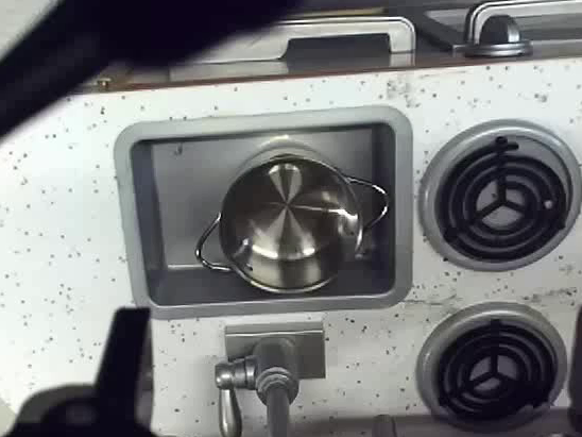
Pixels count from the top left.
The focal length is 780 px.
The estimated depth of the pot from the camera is 70.6 centimetres.
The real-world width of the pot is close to 12.8 centimetres.
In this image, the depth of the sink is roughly 72.9 centimetres.
